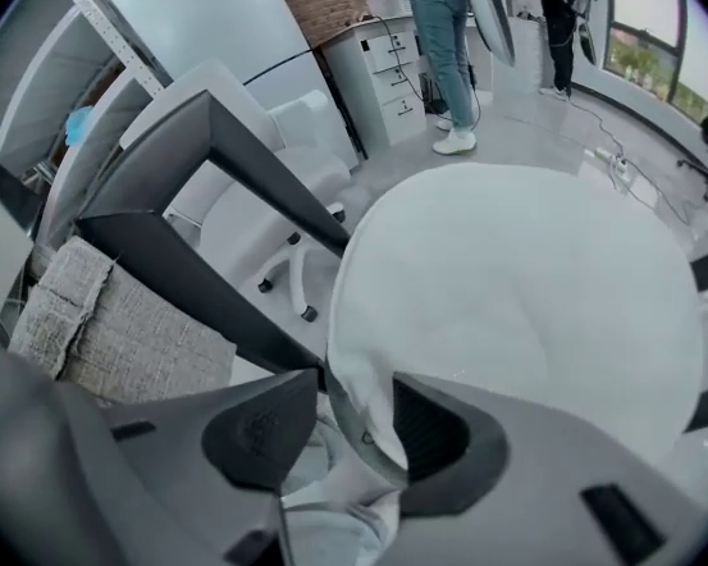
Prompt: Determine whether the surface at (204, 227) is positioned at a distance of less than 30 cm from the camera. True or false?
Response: false

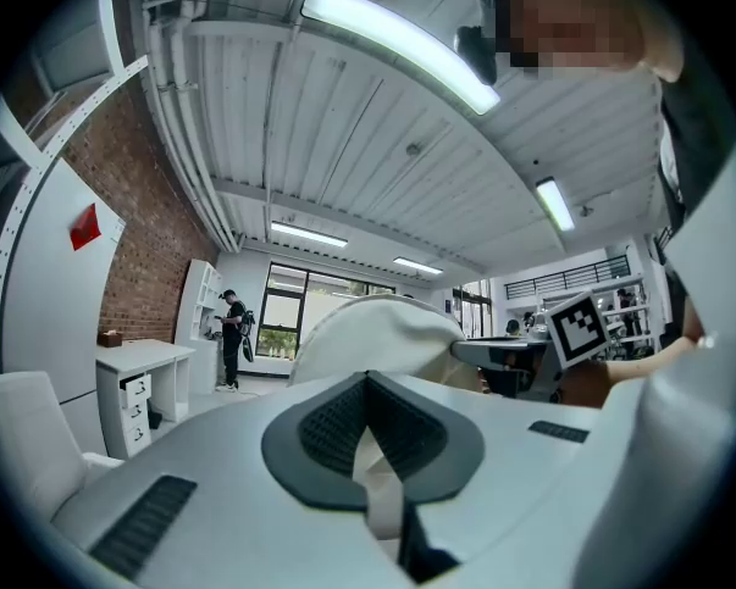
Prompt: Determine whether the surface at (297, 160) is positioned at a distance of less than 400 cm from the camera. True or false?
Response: true

